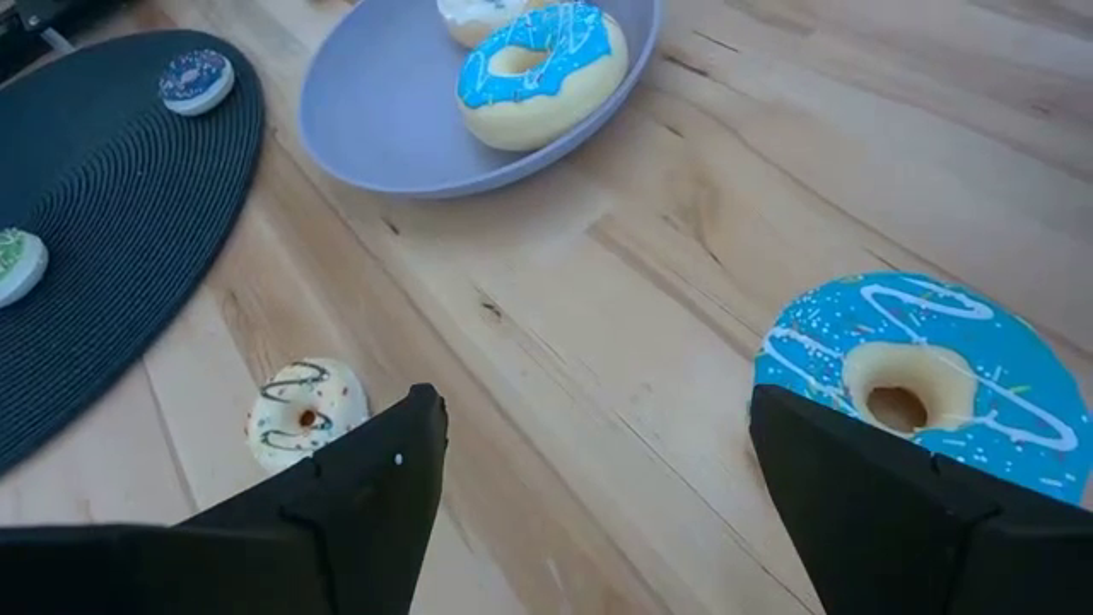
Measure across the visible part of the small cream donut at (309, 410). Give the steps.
Actual size ≈ 4.6 cm
Opposite edges: (248, 442), (354, 376)
Apparent size = sqrt((354 - 248)^2 + (442 - 376)^2) = 125 px
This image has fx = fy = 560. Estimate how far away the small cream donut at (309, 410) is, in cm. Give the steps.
Depth = focal length * actual size / apparent size = 560 * 4.6 / 125 = 20.6 cm
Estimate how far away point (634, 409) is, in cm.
19.7
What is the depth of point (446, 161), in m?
0.28
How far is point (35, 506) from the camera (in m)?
0.25
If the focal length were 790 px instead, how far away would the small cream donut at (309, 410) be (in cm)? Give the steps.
Depth = focal length * actual size / apparent size = 790 * 4.6 / 125 = 29.1 cm
